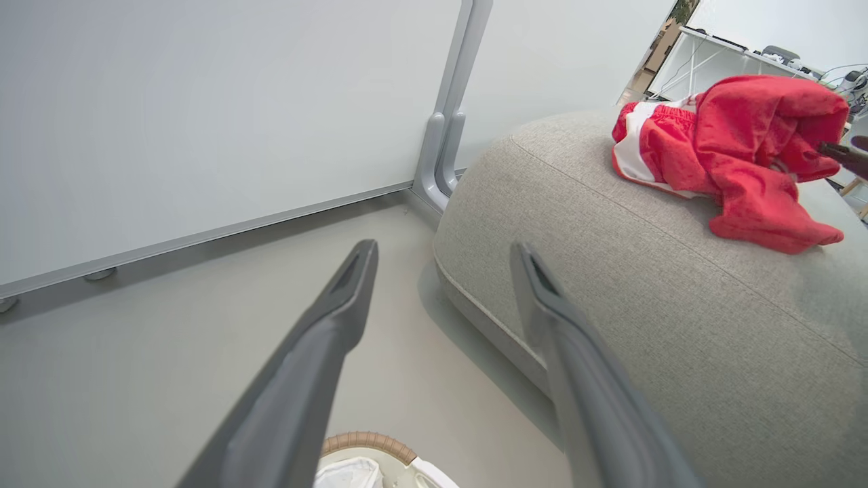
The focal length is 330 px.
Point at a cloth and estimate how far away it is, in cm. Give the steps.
Location: (724, 144)
Edges: (725, 237), (732, 77)
Span in the image = sqrt((732 - 725)**2 + (237 - 77)**2) = 160 px
Real span ~ 15.5 cm
Distance from the camera = focal length * real span / span in the image = 330 * 15.5 / 160 = 32.0 cm
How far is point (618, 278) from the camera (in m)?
0.331
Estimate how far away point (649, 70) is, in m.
3.933
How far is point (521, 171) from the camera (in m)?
0.392
